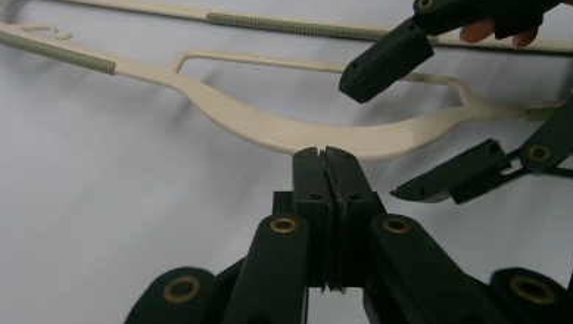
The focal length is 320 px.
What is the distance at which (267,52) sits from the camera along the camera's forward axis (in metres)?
0.20

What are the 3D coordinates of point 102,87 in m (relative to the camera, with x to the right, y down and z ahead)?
(-0.107, -0.043, 0.185)

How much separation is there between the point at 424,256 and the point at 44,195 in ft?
0.59

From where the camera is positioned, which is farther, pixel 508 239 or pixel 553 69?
pixel 553 69

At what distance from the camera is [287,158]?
17.3 centimetres

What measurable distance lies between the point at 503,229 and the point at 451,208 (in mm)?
27

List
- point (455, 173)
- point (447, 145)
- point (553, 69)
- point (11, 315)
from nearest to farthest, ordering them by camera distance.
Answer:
point (455, 173) < point (11, 315) < point (447, 145) < point (553, 69)

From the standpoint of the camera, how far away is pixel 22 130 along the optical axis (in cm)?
17.4

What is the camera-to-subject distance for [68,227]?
0.511 feet

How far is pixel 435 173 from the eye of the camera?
113 millimetres

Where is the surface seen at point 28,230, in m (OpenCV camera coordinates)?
(-0.124, 0.033, 0.155)

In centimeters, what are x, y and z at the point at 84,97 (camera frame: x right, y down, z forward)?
(-11.6, -3.7, 18.3)

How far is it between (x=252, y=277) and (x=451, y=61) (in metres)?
0.20

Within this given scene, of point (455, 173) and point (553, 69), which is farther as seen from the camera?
point (553, 69)

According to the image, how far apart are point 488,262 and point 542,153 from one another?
0.273 feet

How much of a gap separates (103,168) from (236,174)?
70mm

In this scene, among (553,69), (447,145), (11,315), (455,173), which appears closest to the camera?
(455,173)

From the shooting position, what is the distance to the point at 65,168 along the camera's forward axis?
16.7 cm

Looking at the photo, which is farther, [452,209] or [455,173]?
[452,209]

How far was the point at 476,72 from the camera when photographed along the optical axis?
0.20 m

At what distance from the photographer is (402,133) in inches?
4.82

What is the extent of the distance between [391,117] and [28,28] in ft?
0.76

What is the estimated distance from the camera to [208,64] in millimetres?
194
